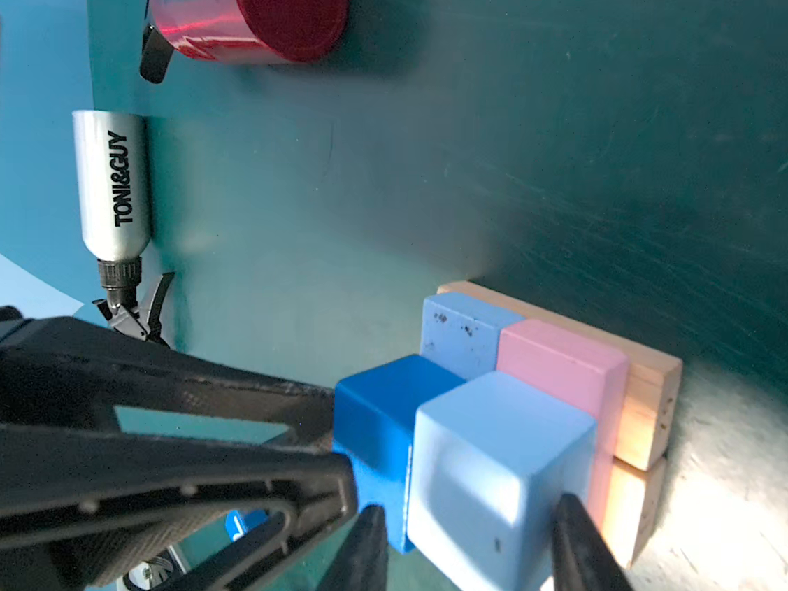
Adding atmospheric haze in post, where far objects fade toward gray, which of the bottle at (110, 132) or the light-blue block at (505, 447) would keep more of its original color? The light-blue block.
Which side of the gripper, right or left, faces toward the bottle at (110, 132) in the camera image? Left.
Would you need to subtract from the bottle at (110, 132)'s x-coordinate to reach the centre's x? No.
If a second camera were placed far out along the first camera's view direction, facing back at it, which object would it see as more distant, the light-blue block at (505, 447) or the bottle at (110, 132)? The light-blue block.
